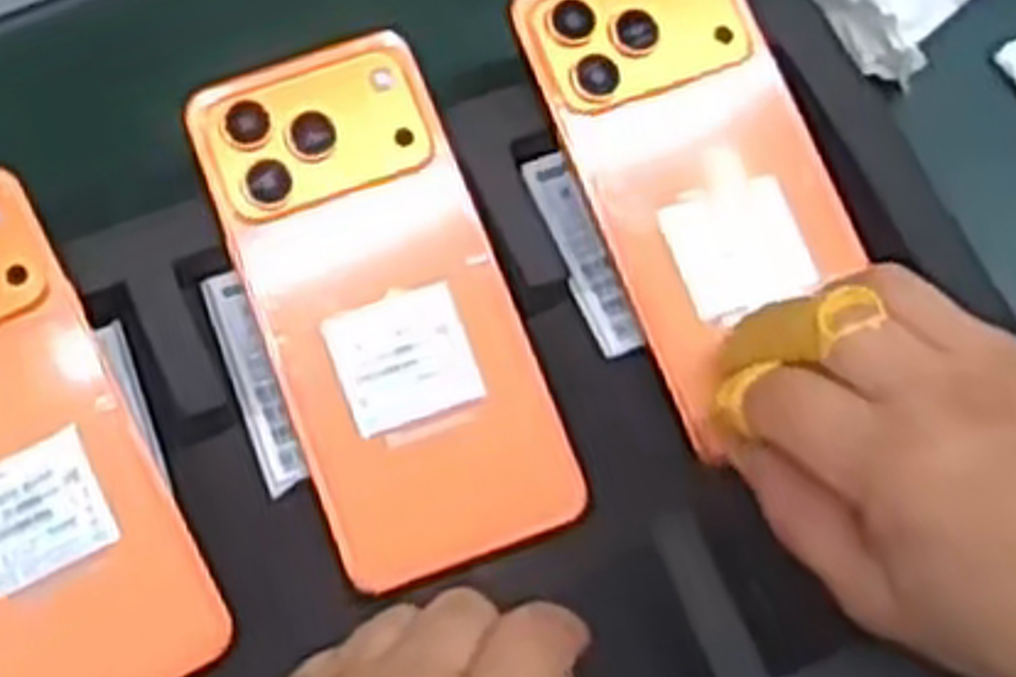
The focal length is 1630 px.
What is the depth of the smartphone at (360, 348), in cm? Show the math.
Edges: (294, 60), (477, 563)
True span parallel to the image plane ≈ 16.3 cm
Span in the image = √((477 − 294)² + (563 − 60)²) = 535 px
Depth = focal length × true span / span in the image = 1630 × 16.3 / 535 = 49.7 cm
